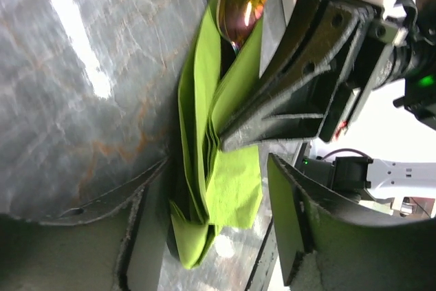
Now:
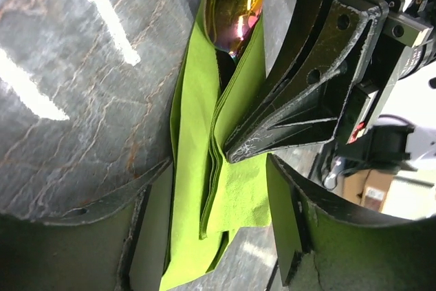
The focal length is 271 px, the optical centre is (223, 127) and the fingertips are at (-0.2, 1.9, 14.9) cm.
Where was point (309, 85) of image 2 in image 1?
[304, 75]
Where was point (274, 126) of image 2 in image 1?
[268, 116]
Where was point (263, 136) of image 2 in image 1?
[257, 126]
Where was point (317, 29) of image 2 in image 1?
[313, 29]
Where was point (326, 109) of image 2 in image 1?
[313, 106]
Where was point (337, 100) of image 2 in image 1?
[324, 97]
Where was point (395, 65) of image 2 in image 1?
[375, 64]
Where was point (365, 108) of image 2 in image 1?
[349, 104]
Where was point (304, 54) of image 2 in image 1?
[300, 50]
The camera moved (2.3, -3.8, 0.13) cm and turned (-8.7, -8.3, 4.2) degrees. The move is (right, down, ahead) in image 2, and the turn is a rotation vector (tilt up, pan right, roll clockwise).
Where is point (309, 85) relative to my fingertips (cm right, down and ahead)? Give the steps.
Same point in image 1: (304, 75)
Lens distortion: small
Corrected for the turn = (304, 75) rotated by (8.7, 8.3, -4.2) degrees = (348, 18)
Shift in y = 18 - 85 = -67 px
Pixels from centre = 18 - 127 = -109 px
Depth = (focal length · move down - pixels from centre · move ahead) / shift = (271 · (-3.8) - (-109) · 0.13) / (-67) = (-1029.8 - (-14.17)) / (-67) = -1015.63 / (-67) = 15.2 cm
Right of the camera = (x - centre x) · depth / focal length = (309 - 223) · 15.2 / 271 = 4.8 cm
Down from the camera = (y - centre y) · depth / focal length = (85 - 127) · 15.2 / 271 = -2.4 cm
Offset = (right, down, depth) - fingertips = (4.8, -2.4, 15.2) - (-0.2, 1.9, 14.9) = (5.0, -4.3, 0.3) cm
Is that point where the fingertips would close? no
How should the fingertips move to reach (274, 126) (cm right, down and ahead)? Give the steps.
Same point in image 1: (268, 116)
Lens distortion: small
Corrected for the turn = (268, 116) rotated by (8.7, 8.3, -4.2) degrees = (308, 68)
Shift in y = 68 - 126 = -58 px
Pixels from centre = 68 - 127 = -59 px
Depth = (focal length · move down - pixels from centre · move ahead) / shift = (271 · (-3.8) - (-59) · 0.13) / (-58) = (-1029.8 - (-7.67)) / (-58) = -1022.13 / (-58) = 17.6 cm
Right of the camera = (x - centre x) · depth / focal length = (274 - 223) · 17.6 / 271 = 3.3 cm
Down from the camera = (y - centre y) · depth / focal length = (126 - 127) · 17.6 / 271 = -0.1 cm
Offset = (right, down, depth) - fingertips = (3.3, -0.1, 17.6) - (-0.2, 1.9, 14.9) = (3.5, -2.0, 2.7) cm
Is that point where the fingertips would close? no
